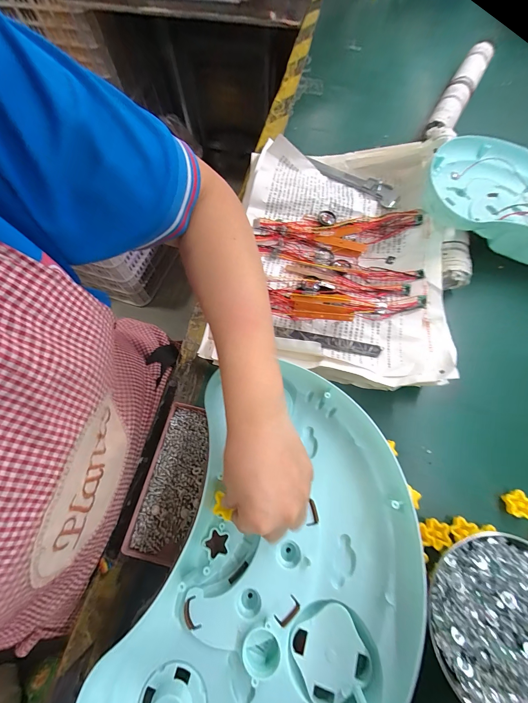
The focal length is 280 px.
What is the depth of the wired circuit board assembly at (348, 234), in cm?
42.2
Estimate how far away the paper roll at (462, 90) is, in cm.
56.5
